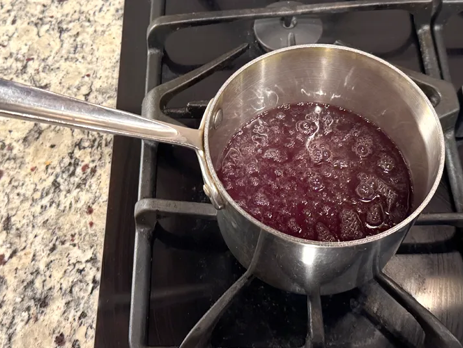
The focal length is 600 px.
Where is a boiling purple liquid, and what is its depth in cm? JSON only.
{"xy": [318, 173], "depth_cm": 46.8}
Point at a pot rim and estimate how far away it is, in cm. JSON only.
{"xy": [308, 241], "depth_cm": 35.9}
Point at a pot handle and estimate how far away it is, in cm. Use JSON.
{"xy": [47, 107], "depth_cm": 39.6}
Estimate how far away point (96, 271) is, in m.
0.47
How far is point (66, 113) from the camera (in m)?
0.40
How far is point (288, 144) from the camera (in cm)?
48.3
